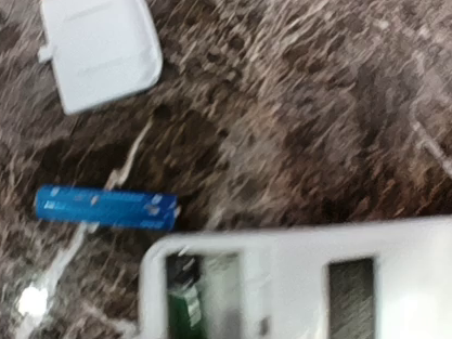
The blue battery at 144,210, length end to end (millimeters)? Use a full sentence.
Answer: At its longest, the blue battery at 144,210 measures roughly 42 millimeters.
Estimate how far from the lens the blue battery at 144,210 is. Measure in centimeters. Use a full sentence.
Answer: In camera coordinates, the blue battery at 144,210 has a depth of 11 centimeters.
